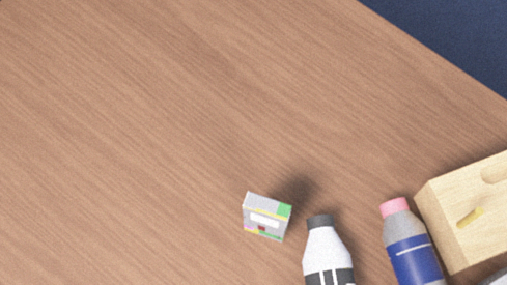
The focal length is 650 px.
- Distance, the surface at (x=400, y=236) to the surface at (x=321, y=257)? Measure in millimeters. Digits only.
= 87
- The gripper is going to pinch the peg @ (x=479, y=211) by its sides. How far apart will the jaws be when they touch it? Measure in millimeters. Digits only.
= 8
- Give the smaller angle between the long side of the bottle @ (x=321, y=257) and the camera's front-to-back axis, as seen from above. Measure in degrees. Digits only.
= 7
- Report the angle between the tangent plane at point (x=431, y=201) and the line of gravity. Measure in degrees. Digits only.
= 0
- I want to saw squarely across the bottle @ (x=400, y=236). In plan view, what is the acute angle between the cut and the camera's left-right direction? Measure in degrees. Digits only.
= 16
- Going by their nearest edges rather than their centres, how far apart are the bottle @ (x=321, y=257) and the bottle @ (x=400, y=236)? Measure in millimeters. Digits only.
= 40
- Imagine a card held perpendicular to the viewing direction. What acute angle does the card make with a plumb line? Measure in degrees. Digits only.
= 71
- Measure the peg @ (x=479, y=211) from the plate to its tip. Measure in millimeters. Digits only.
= 62
